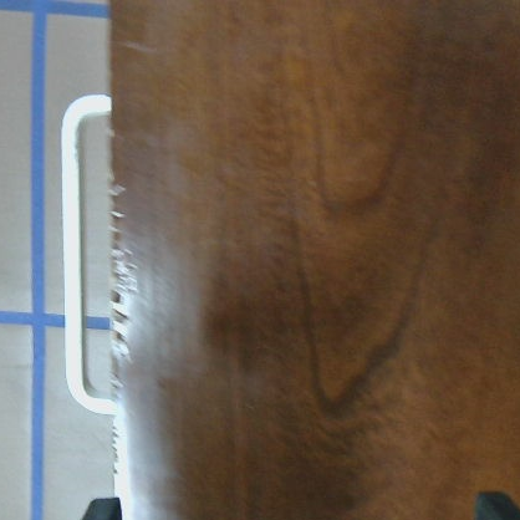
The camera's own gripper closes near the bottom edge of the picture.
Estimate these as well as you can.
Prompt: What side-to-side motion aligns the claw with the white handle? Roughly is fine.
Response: Left: 16 centimetres.

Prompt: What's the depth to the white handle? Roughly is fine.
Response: About 48 centimetres.

